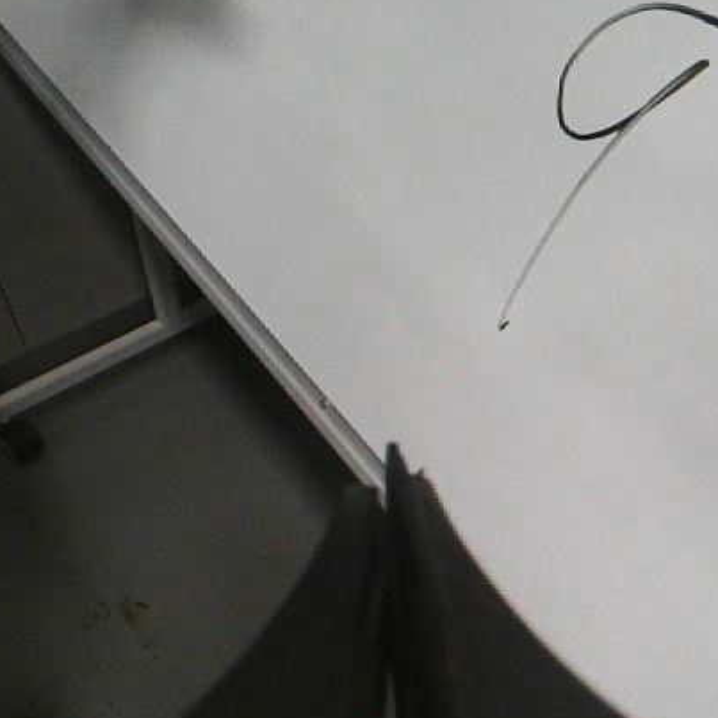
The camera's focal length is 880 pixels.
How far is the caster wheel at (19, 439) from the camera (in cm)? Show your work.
Real size ≈ 6.5 cm
Edge pixels: (10, 421), (30, 460)
Apparent size = √((30 − 10)² + (460 − 421)²) = 44 px
Depth = focal length × real size ÷ apparent size = 880 × 6.5 ÷ 44 = 130.0 cm
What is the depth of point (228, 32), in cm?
53.1
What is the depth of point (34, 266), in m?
1.151
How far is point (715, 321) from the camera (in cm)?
33.9
